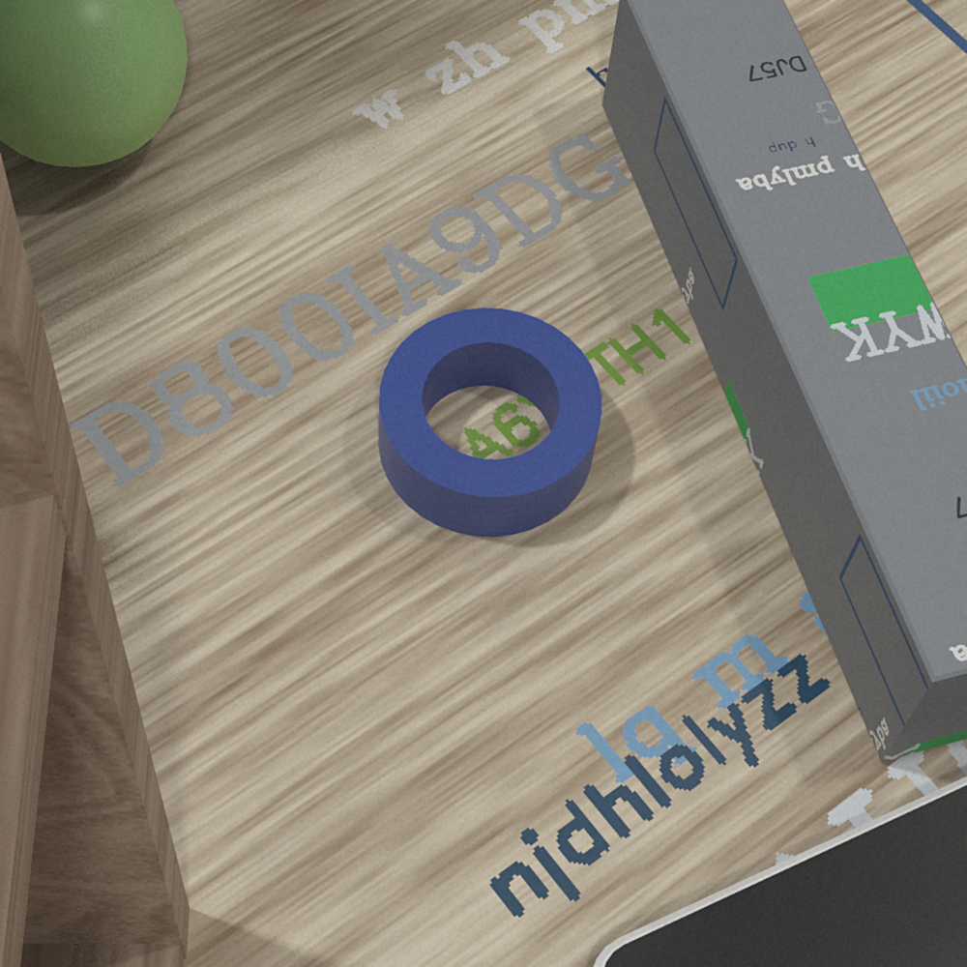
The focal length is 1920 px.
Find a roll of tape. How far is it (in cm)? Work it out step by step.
Position in the image: (506, 365)
Edge pixels: (487, 536), (493, 309)
Size in the image = √((493 − 487)² + (536 − 309)²) = 227 px
Actual size ≈ 5.5 cm
Distance from the camera = focal length × actual size / size in the image = 1920 × 5.5 / 227 = 46.5 cm
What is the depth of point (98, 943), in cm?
38.4
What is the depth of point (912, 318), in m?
0.430
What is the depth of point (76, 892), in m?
0.356
